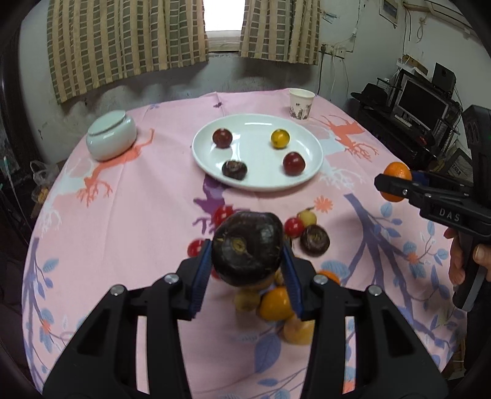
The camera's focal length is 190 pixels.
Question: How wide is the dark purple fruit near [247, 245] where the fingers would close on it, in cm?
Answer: 4.0 cm

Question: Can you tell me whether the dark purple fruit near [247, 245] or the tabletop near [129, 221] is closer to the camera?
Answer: The dark purple fruit

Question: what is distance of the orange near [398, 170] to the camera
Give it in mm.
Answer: 148 mm

